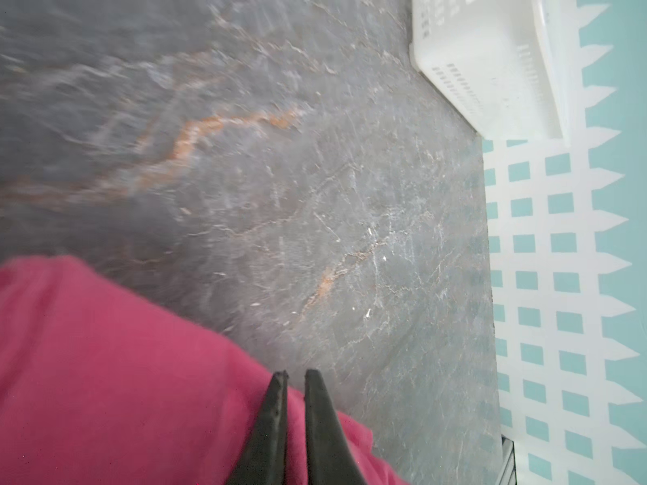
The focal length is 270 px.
**Question:** If the hand keeps moving straight where it points, how far until the fingertips are level with the white basket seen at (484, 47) in millimetres? Format: JSON
**Answer:** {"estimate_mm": 222}

**Question:** Which way is the white basket from the gripper, left or right? Format: JSON
**Answer:** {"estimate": "right"}

